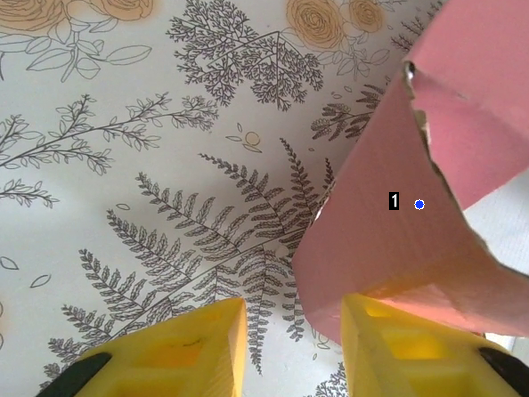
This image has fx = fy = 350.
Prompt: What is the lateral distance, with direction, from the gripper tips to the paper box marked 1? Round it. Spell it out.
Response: Right by two centimetres

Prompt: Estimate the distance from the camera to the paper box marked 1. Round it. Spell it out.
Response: Six centimetres

